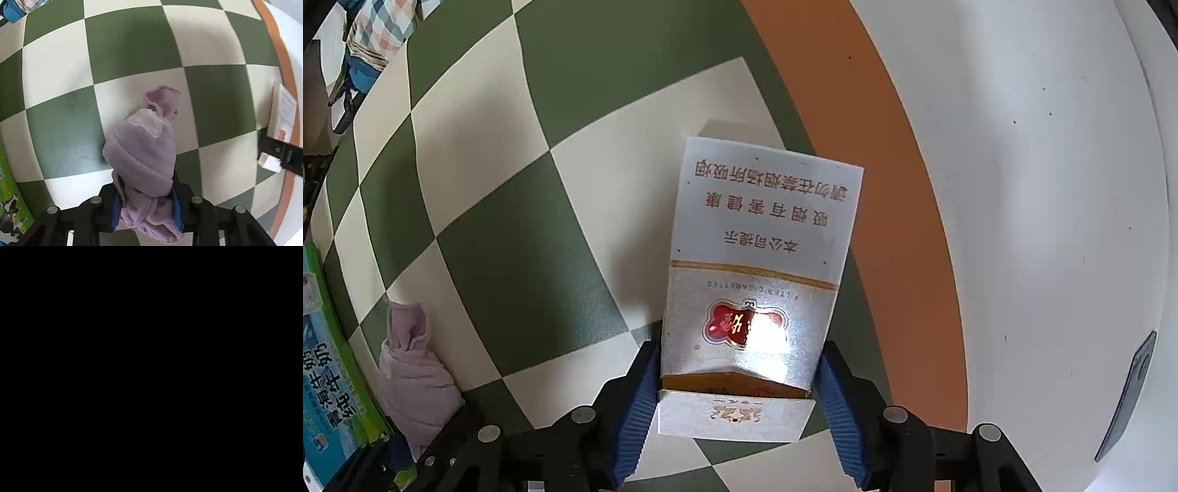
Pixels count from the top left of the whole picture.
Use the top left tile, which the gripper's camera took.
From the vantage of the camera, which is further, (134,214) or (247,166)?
(247,166)

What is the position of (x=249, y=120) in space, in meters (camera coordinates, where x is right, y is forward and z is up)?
(0.101, 0.129, 0.004)

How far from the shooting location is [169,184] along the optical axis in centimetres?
9.0

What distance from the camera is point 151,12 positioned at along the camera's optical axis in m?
0.11

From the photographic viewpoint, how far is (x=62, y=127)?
0.11m

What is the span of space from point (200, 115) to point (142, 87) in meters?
0.05

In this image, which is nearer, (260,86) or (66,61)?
(66,61)

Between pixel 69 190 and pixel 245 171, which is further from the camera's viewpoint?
pixel 245 171

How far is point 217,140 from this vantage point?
4.90 inches

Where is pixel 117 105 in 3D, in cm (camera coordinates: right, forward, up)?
(-2.6, 11.2, 1.4)

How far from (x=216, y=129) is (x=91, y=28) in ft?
0.47

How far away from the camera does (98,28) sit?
0.349 ft

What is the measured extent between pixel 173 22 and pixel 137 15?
34 millimetres

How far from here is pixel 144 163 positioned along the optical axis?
0.09 meters

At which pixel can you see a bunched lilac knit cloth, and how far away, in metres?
(144, 159), 0.088 metres

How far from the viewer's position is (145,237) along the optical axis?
0.12 metres

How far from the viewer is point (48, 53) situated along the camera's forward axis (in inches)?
4.01

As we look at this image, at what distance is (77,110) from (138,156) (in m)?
0.06
